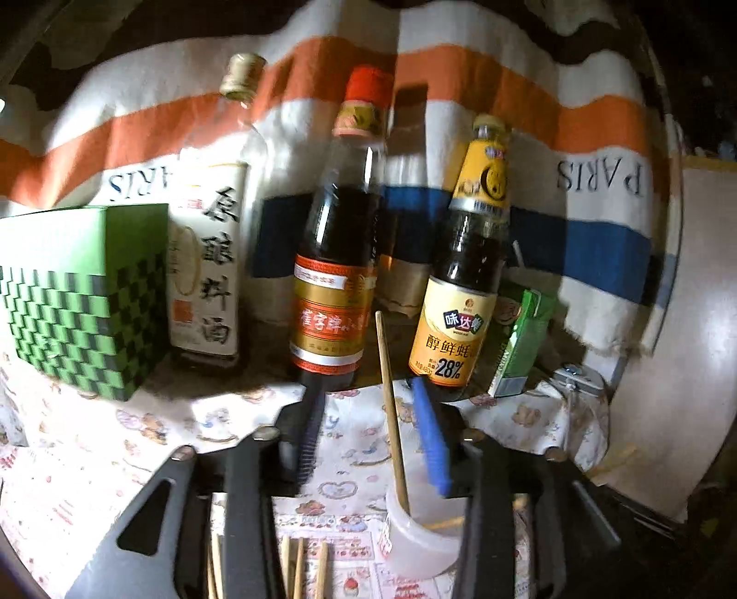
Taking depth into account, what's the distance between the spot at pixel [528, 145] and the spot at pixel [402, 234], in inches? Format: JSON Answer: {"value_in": 6.4}
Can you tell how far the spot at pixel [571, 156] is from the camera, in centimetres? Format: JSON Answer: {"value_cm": 21.9}
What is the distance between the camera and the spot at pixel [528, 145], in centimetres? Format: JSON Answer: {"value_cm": 21.2}
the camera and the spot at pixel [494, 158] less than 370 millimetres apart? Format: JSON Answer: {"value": true}
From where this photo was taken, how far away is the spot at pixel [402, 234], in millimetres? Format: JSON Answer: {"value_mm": 232}
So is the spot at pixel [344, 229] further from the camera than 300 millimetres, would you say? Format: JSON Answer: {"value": false}
